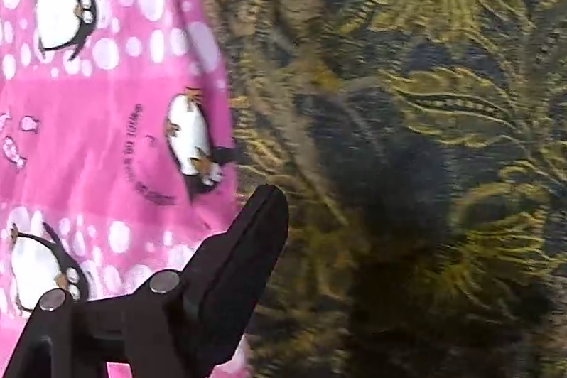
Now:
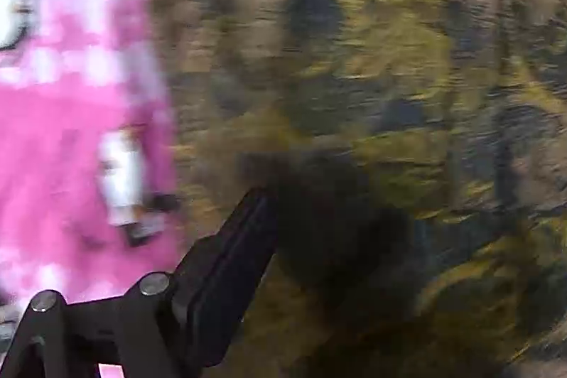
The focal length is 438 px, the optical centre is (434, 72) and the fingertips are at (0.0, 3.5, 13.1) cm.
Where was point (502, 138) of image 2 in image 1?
[516, 75]
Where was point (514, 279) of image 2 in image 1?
[538, 194]
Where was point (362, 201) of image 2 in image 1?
[395, 131]
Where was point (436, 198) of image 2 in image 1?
[459, 127]
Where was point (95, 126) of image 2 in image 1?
[158, 97]
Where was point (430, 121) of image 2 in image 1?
[450, 61]
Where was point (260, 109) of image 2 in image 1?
[305, 59]
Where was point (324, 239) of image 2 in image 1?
[365, 164]
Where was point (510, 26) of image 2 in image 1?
out of view
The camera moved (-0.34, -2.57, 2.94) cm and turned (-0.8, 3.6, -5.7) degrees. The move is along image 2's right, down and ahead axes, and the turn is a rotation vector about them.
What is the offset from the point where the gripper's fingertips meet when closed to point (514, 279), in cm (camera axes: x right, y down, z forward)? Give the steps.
In image 1: (538, 194)
Lens distortion: too large to triangulate
Depth ~ 15.9 cm
Right of the camera ~ 3.2 cm
Down from the camera ~ 8.3 cm
Offset = (right, down, depth) - fingertips = (3.2, 8.3, 15.9) - (0.0, 3.5, 13.1) = (3.2, 4.8, 2.8) cm
Between the fingers? no
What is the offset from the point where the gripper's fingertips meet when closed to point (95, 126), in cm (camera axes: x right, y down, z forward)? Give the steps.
In image 1: (158, 97)
Lens distortion: too large to triangulate
Depth ~ 13.7 cm
Right of the camera ~ -13.7 cm
Down from the camera ~ 2.2 cm
Offset = (right, down, depth) - fingertips = (-13.7, 2.2, 13.7) - (0.0, 3.5, 13.1) = (-13.7, -1.3, 0.6) cm
Between the fingers? no
